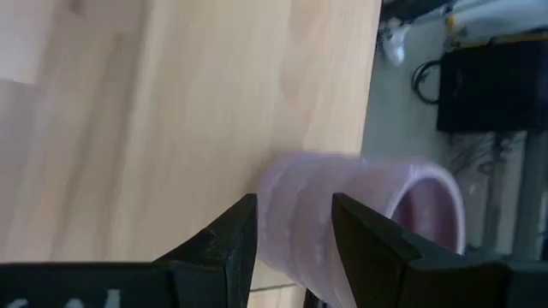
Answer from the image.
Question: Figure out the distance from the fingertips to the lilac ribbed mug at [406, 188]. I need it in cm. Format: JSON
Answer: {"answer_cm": 5.5}

